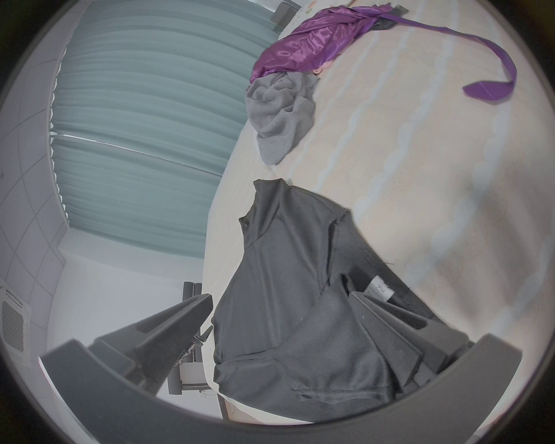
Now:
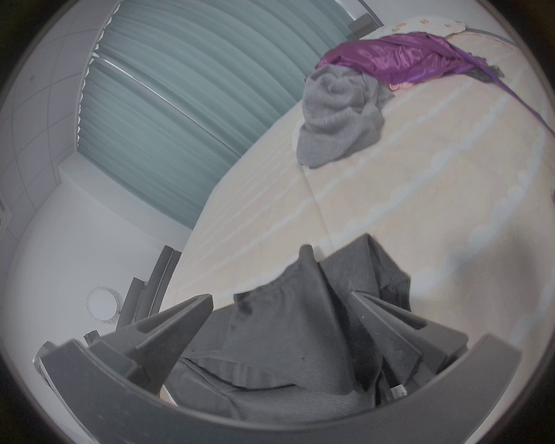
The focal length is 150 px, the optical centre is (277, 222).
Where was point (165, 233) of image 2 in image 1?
[181, 270]
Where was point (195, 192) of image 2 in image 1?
[194, 223]
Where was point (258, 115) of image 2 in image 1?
[223, 132]
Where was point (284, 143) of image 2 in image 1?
[252, 151]
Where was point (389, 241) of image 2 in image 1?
[332, 192]
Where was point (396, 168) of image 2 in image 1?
[327, 140]
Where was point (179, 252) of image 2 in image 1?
[199, 283]
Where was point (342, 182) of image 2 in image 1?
[297, 166]
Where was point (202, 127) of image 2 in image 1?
[178, 162]
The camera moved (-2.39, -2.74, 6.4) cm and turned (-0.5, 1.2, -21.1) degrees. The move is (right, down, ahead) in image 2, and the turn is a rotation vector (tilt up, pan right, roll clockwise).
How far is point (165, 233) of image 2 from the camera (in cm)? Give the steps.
Same point in image 1: (181, 270)
Lens distortion: too large to triangulate
Depth ≈ 207.0 cm
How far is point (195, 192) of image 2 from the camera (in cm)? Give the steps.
Same point in image 1: (194, 223)
Lens distortion: too large to triangulate
Depth ≈ 188.7 cm
